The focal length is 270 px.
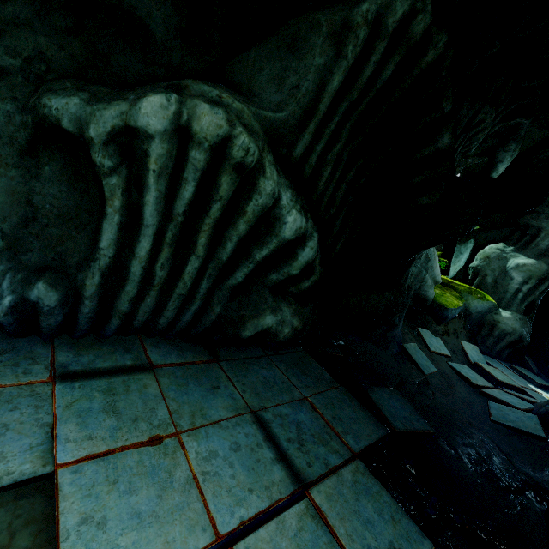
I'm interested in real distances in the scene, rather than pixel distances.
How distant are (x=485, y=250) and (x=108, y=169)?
11.7m

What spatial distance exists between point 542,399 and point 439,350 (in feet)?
8.58

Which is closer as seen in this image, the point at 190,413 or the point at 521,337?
the point at 190,413

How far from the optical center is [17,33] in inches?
82.8

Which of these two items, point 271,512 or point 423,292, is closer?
point 271,512

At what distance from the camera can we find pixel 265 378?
3.40 metres

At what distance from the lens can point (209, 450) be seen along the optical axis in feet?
7.29

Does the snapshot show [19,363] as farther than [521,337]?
No

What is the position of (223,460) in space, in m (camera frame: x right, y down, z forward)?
(-0.41, 1.49, 2.20)

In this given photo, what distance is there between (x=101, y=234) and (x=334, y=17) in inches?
99.3

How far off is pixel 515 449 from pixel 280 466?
4796 millimetres

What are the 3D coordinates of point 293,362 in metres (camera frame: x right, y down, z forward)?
(0.28, 1.28, 4.00)

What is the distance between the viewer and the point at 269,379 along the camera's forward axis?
135 inches

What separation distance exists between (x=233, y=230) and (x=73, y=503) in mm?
2121

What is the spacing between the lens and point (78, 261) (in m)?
2.36

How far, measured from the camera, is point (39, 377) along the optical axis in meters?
2.23

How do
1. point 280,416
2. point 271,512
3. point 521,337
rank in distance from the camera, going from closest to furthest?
1. point 271,512
2. point 280,416
3. point 521,337

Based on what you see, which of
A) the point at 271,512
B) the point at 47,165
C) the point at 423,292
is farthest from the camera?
the point at 423,292

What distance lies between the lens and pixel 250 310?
275 centimetres

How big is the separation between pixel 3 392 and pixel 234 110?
2703mm

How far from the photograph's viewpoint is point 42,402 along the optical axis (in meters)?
2.08

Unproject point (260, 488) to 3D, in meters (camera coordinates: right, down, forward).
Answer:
(-0.11, 1.64, 2.10)

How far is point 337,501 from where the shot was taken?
2205mm
